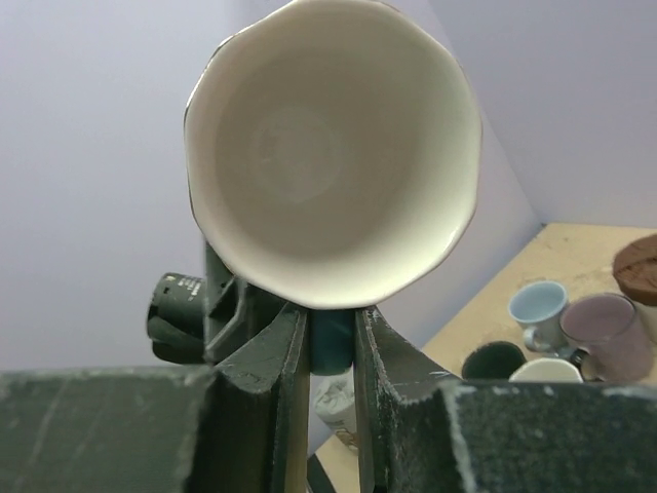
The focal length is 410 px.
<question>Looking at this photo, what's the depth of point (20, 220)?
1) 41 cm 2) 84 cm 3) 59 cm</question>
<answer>3</answer>
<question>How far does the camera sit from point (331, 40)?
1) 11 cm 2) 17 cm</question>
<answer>1</answer>
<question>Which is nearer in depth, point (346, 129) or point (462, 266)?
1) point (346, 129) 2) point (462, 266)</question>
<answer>1</answer>
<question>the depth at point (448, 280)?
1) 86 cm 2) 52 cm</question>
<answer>1</answer>
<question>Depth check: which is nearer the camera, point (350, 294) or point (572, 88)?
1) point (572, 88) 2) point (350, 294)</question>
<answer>2</answer>
